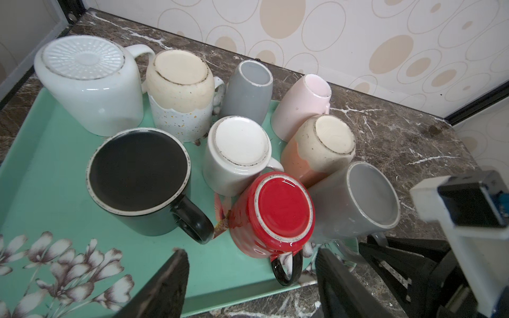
Picture this frame reflected across its horizontal center line. On which side of the grey mug at (355, 203), left or right, does the red mug at (275, 209) land?
Left
Would a gripper moving from the red mug at (275, 209) to the grey mug at (355, 203) need to go rightward in the frame?
Yes
